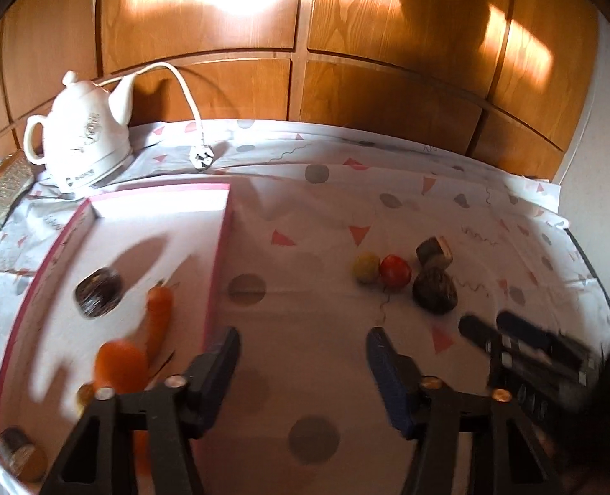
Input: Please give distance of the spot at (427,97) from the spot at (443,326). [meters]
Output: 0.412
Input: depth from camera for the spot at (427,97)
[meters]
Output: 0.381
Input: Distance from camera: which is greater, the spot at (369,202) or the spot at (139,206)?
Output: spot at (369,202)
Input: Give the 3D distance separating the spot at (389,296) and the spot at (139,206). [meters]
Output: 0.269
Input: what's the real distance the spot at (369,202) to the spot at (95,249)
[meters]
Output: 0.316
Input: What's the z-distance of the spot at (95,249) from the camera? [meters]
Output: 0.200
